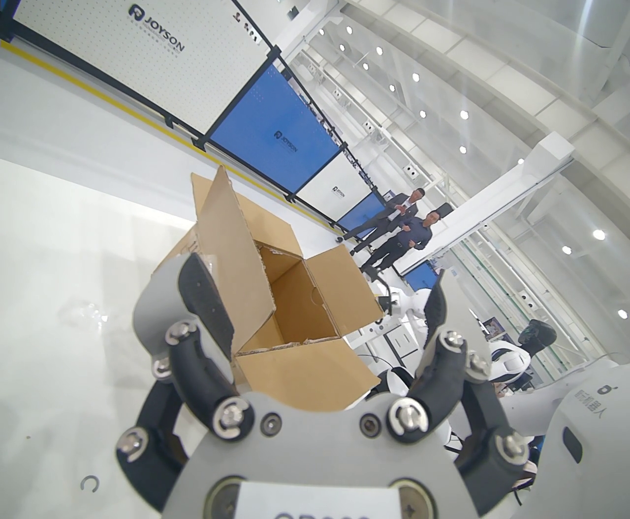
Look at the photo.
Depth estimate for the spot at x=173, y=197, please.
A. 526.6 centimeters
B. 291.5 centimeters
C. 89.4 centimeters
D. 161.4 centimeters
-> D
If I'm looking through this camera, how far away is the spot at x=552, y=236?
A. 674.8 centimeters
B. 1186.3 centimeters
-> A
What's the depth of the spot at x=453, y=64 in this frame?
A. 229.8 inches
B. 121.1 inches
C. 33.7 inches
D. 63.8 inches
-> A
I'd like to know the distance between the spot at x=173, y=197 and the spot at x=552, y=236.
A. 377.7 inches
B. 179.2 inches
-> A
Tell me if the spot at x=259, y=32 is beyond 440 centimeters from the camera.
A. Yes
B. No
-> B
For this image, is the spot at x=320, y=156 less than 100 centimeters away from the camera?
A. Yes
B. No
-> B
